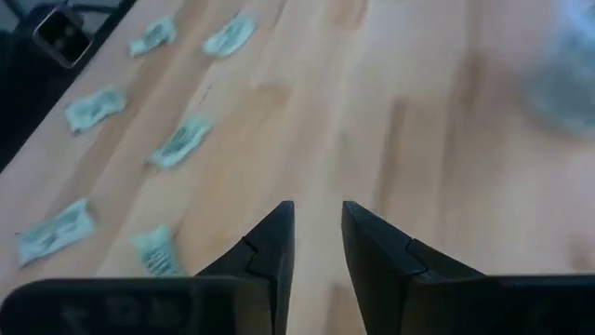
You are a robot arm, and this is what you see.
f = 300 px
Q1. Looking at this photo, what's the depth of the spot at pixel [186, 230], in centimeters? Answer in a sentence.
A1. The spot at pixel [186, 230] is at a depth of 21.9 centimeters.

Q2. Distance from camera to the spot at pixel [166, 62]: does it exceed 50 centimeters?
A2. no

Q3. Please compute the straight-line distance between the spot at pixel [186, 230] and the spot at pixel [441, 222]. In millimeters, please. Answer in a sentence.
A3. The distance separating the spot at pixel [186, 230] and the spot at pixel [441, 222] is roughly 177 millimeters.

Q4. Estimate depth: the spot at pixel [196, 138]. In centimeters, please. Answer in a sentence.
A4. The estimated depth of the spot at pixel [196, 138] from the camera is 25.1 centimeters.

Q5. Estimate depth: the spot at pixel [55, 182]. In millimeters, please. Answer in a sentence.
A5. Looking through the camera, the spot at pixel [55, 182] is about 252 millimeters away.

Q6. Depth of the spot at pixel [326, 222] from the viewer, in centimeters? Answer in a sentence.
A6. In this image, the depth of the spot at pixel [326, 222] is roughly 20.9 centimeters.

